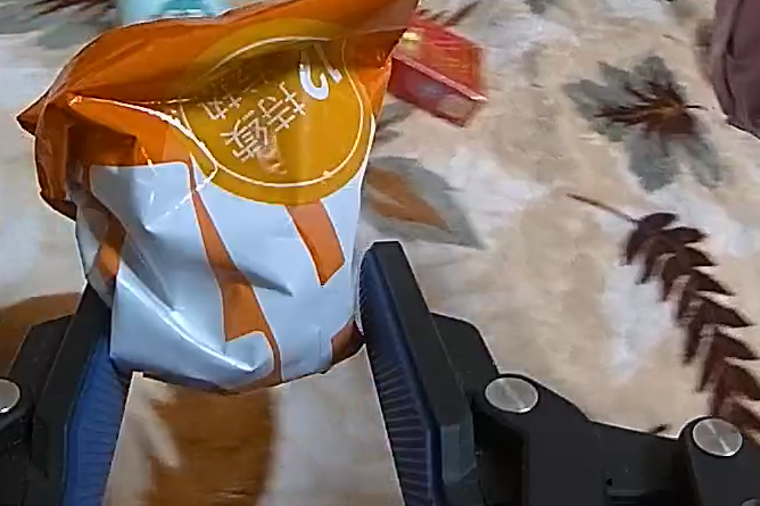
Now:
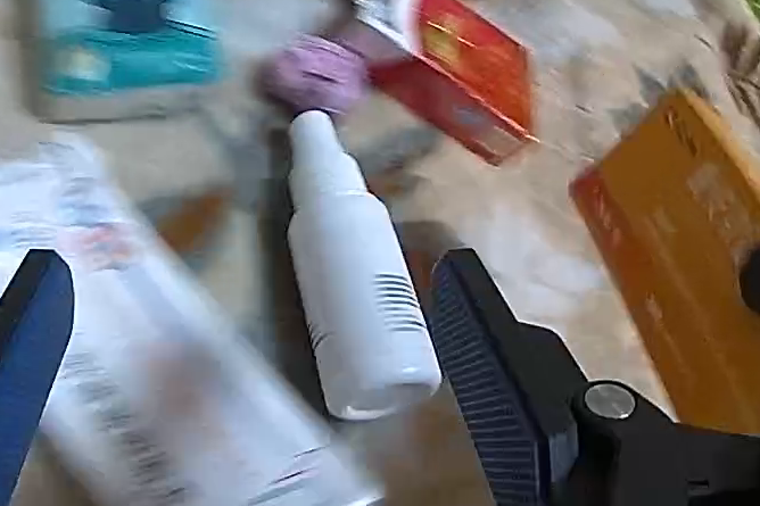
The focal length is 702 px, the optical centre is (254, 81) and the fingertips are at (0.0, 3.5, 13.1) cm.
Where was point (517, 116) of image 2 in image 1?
[471, 88]
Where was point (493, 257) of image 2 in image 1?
[456, 178]
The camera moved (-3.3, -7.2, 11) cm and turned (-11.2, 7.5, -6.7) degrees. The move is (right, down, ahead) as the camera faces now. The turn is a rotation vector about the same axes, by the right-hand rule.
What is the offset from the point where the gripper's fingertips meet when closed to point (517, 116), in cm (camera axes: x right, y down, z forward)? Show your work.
In image 1: (471, 88)
Lens distortion: small
Corrected for the turn = (471, 88) rotated by (11.2, -7.5, 6.7) degrees = (382, -29)
Parallax in y = -29 - 116 = -145 px
Pixels from centre = -29 - 81 = -110 px
Depth = (focal length * move down - pixels from centre * move ahead) / parallax = (702 * (-7.2) - (-110) * 11) / (-145) = (-5054.4 - (-1210)) / (-145) = -3844.4 / (-145) = 26.5 cm
Right of the camera: about 10.5 cm
Down from the camera: about 1.4 cm
From the fingertips = (right, down, depth) - fingertips = (10.5, 1.4, 26.5) - (0.0, 3.5, 13.1) = (10.5, -2.1, 13.4) cm
Between the fingers? no
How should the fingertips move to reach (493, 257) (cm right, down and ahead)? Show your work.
In image 1: (456, 178)
Lens distortion: noticeable, but triangulation still works here
Corrected for the turn = (456, 178) rotated by (11.2, -7.5, 6.7) degrees = (354, 56)
Parallax in y = 56 - 257 = -201 px
Pixels from centre = 56 - 81 = -25 px
Depth = (focal length * move down - pixels from centre * move ahead) / parallax = (702 * (-7.2) - (-25) * 11) / (-201) = (-5054.4 - (-275)) / (-201) = -4779.4 / (-201) = 23.8 cm
Right of the camera: about 8.7 cm
Down from the camera: about 6.4 cm
From the fingertips = (right, down, depth) - fingertips = (8.7, 6.4, 23.8) - (0.0, 3.5, 13.1) = (8.7, 2.9, 10.7) cm
Between the fingers? no
